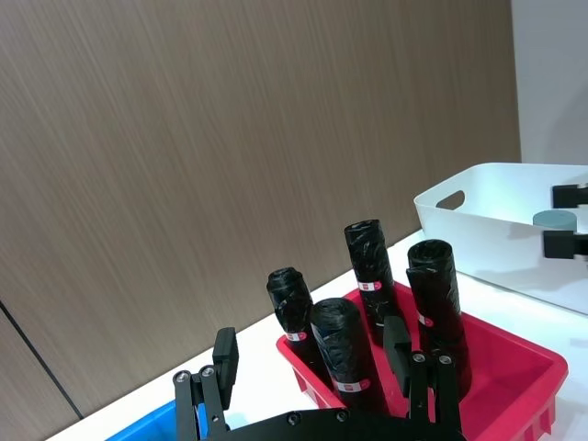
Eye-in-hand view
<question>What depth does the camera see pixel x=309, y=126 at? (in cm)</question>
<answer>around 59.8 cm</answer>
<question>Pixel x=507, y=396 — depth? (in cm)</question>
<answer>around 35.6 cm</answer>
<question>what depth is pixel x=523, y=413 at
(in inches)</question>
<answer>around 10.7 in</answer>
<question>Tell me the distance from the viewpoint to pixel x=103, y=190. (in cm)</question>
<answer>around 48.0 cm</answer>
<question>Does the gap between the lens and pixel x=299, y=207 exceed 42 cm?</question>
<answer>yes</answer>
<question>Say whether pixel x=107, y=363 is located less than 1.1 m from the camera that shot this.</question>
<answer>yes</answer>
